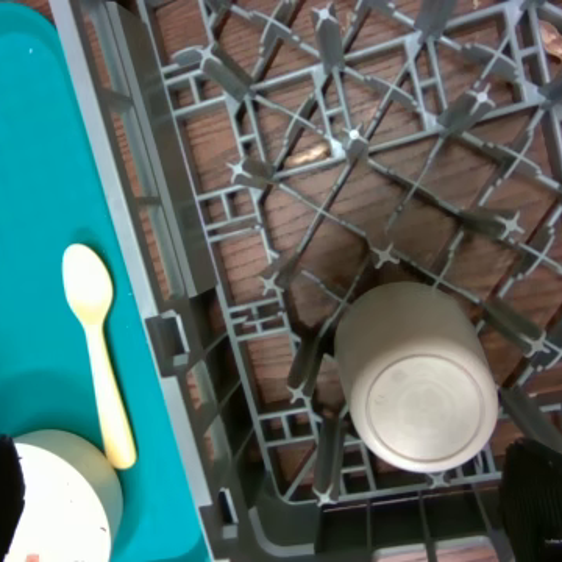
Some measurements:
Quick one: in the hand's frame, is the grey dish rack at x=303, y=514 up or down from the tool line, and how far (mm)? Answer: down by 193mm
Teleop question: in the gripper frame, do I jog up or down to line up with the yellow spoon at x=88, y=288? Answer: down
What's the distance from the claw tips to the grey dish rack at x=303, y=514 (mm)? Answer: 248mm
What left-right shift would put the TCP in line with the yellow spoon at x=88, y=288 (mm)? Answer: left by 115mm
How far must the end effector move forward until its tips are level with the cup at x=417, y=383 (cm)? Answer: 8.9cm
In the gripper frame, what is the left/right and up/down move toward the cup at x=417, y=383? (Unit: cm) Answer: right by 6.1cm, then down by 4.7cm
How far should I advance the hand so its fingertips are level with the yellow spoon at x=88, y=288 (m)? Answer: 0.230m
